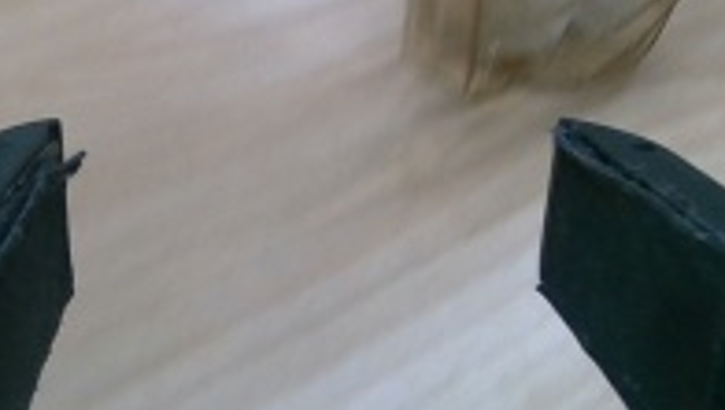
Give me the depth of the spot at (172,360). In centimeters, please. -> 19.5 centimeters
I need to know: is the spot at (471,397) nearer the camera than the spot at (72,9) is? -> yes
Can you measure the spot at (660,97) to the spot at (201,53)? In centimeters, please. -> 14.0 centimeters
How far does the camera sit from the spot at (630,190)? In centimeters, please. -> 9.1 centimeters
